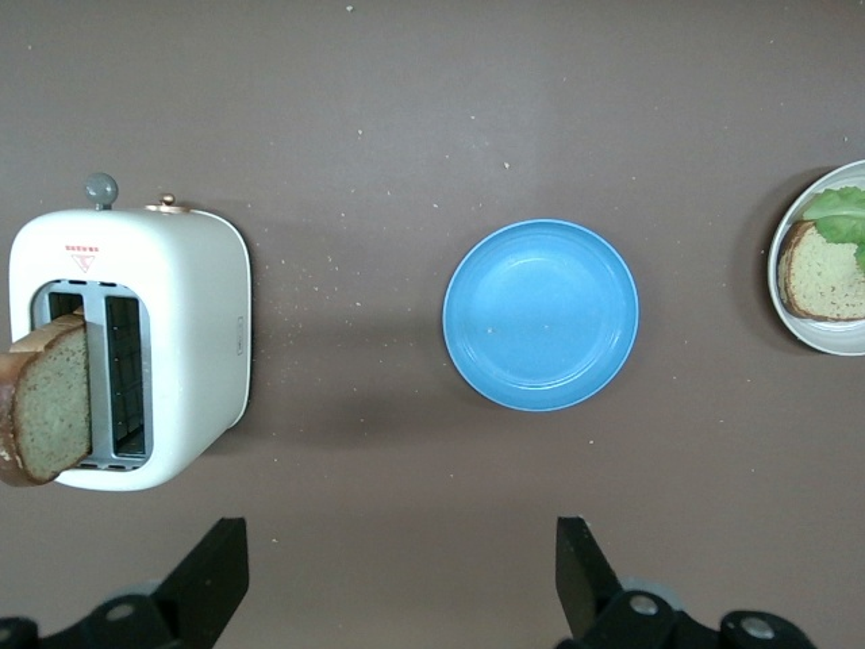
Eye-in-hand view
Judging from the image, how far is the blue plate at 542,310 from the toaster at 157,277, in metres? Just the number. 0.356
